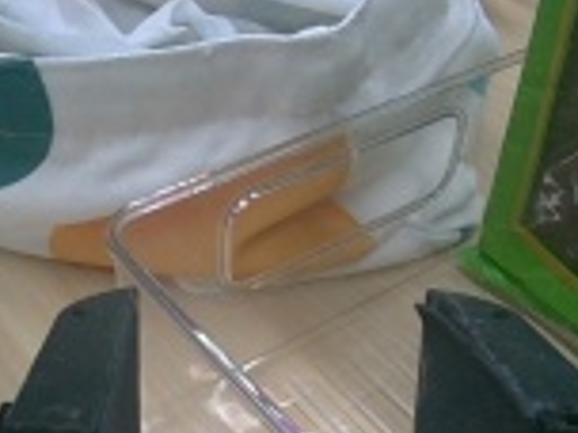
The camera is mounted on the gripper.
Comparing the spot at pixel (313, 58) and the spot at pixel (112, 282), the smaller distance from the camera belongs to the spot at pixel (313, 58).
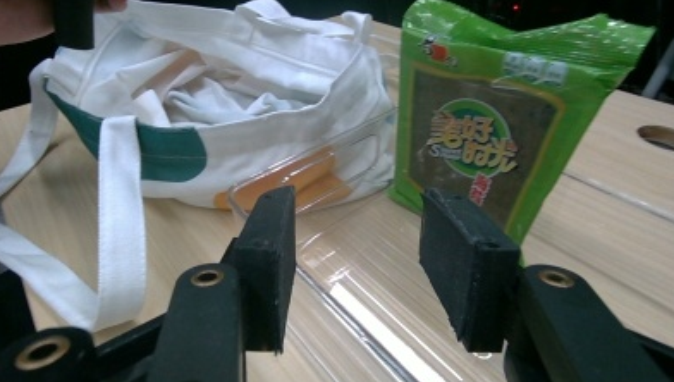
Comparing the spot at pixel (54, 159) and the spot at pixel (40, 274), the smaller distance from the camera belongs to the spot at pixel (40, 274).
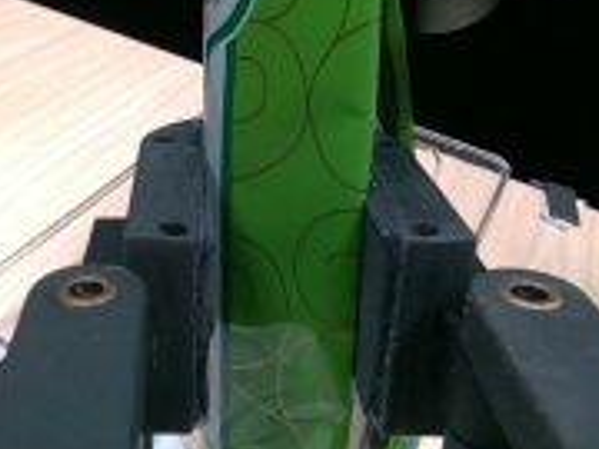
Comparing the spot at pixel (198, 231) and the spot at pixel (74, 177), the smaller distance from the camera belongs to the spot at pixel (198, 231).
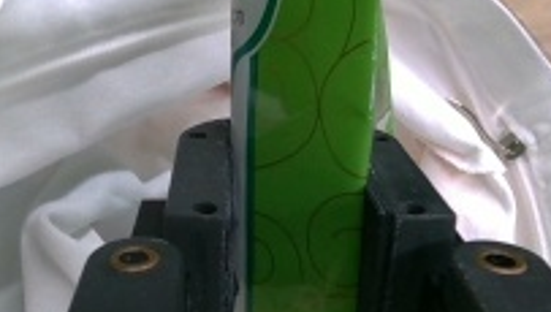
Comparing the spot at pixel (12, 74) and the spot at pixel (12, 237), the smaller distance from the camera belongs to the spot at pixel (12, 74).
